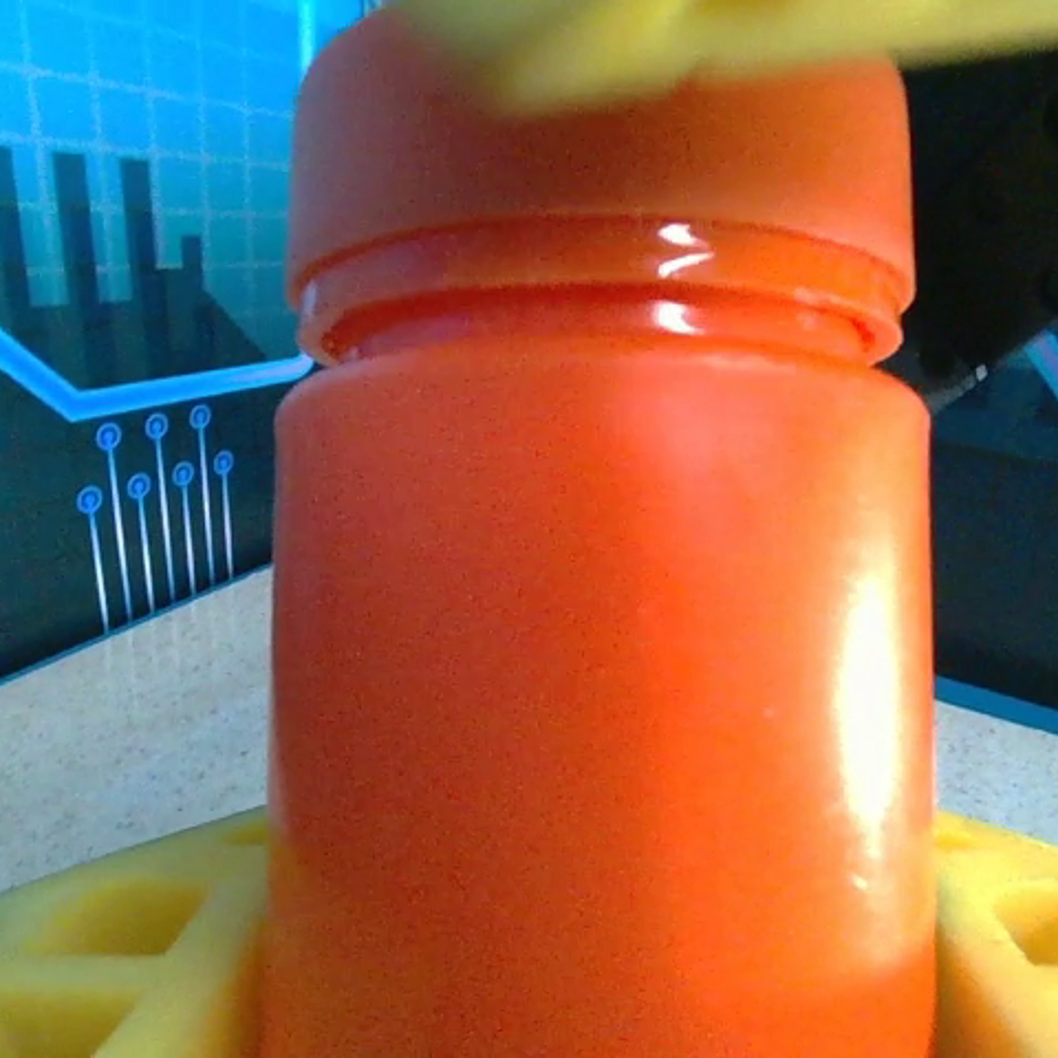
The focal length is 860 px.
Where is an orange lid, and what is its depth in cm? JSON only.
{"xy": [792, 159], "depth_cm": 5.2}
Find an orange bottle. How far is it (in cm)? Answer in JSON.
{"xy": [600, 750], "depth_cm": 4.9}
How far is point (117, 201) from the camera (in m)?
0.525
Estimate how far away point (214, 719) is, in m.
0.492
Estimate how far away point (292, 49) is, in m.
0.612
